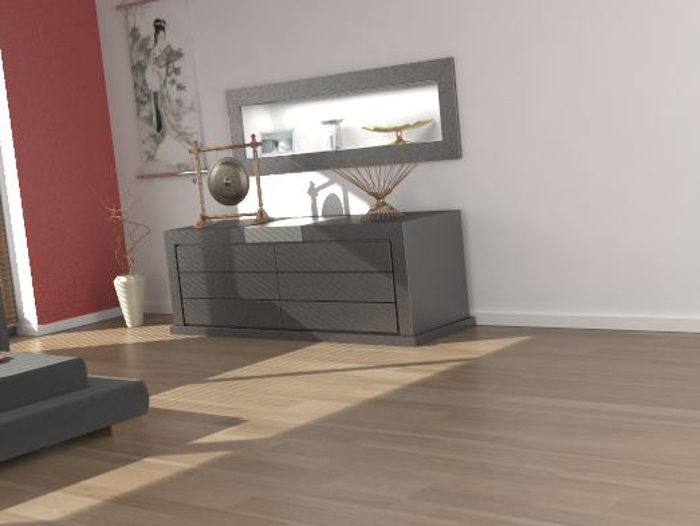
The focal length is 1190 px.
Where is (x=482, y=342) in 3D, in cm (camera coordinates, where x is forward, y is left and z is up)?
(575, -62, -38)

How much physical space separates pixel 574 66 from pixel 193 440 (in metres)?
2.62

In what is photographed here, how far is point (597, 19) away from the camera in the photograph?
5603 millimetres

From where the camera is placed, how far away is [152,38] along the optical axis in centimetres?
740

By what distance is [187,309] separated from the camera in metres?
6.79

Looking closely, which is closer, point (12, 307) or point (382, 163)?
point (382, 163)

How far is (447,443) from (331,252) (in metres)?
2.15

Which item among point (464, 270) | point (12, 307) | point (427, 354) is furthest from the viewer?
point (12, 307)

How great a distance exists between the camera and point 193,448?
4265 millimetres

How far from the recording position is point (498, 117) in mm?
5996

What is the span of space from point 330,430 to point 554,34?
2409 mm

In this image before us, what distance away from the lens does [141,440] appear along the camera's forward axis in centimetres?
445

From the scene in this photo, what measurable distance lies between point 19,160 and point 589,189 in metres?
3.50

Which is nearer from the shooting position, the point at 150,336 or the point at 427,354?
the point at 427,354

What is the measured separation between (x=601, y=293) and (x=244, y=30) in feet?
8.55

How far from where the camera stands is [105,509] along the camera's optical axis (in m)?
3.63

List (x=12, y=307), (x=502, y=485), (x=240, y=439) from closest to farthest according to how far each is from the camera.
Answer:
(x=502, y=485) < (x=240, y=439) < (x=12, y=307)

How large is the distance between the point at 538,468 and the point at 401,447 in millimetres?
543

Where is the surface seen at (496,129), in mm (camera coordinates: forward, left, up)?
(6011, -720, 659)

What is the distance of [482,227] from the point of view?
615 cm

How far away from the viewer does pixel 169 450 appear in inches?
168

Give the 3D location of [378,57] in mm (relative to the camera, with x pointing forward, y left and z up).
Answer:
(6383, -147, 1089)

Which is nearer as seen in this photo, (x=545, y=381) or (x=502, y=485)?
(x=502, y=485)
